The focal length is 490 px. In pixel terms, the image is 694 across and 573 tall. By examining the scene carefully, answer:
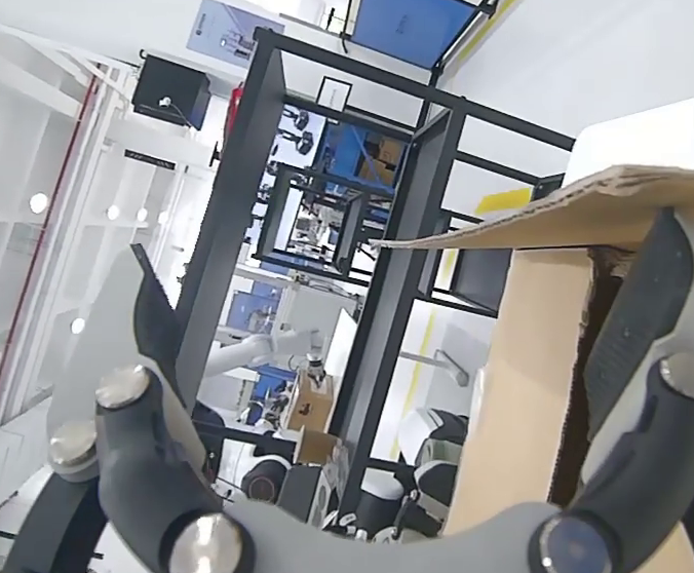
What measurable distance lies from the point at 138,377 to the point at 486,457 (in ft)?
1.03

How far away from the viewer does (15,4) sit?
2962 millimetres

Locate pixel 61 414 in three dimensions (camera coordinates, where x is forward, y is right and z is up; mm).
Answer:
(93, -46, -20)

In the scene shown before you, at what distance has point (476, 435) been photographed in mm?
372

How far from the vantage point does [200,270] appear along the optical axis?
797mm

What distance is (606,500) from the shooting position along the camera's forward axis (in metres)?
0.06

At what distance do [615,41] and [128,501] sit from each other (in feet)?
7.25

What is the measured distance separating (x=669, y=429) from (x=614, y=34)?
7.245 ft

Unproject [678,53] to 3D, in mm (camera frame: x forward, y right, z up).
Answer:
(1338, 1052, 717)

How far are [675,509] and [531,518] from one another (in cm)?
1.9

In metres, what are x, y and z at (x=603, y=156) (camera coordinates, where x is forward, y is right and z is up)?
(0.564, 0.316, 0.153)

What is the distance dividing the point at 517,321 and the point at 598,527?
29.2 cm

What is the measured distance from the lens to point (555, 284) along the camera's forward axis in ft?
0.98

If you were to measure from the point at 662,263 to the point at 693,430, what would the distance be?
1.22 inches

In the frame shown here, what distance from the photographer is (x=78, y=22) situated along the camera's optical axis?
2994mm

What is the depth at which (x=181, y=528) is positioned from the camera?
2.83 inches

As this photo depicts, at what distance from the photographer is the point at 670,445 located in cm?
6.5

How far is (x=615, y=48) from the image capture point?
1714 millimetres
